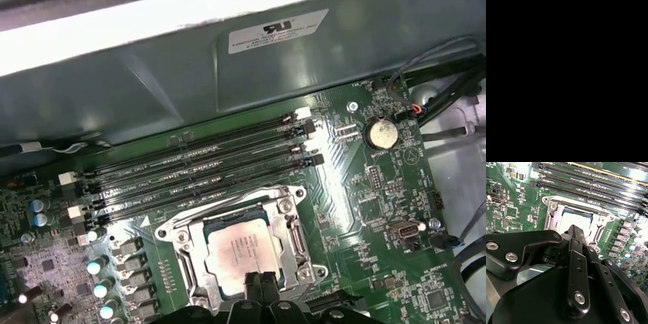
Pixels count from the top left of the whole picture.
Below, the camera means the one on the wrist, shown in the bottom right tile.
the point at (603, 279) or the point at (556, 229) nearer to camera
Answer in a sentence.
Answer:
Of the point at (603, 279) and the point at (556, 229), the lower depth value goes to the point at (603, 279).
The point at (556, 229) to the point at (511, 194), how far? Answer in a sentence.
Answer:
The point at (556, 229) and the point at (511, 194) are 0.078 m apart.
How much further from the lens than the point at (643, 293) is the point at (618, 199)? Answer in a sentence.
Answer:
From the camera, the point at (618, 199) is more distant than the point at (643, 293) by 0.073 m.
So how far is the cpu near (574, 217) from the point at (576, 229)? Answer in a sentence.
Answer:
The straight-line distance between the cpu near (574, 217) and the point at (576, 229) is 0.030 m.
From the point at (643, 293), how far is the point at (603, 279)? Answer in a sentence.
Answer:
distance from the point at (643, 293) to the point at (603, 279) is roughly 0.039 m
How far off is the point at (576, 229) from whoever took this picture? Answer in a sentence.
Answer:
Looking through the camera, the point at (576, 229) is about 0.158 m away.
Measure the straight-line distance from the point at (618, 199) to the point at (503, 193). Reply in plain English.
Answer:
Straight-line distance, the point at (618, 199) to the point at (503, 193): 0.154 m.
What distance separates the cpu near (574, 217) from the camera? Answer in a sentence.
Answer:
The cpu near (574, 217) has a depth from the camera of 0.183 m.
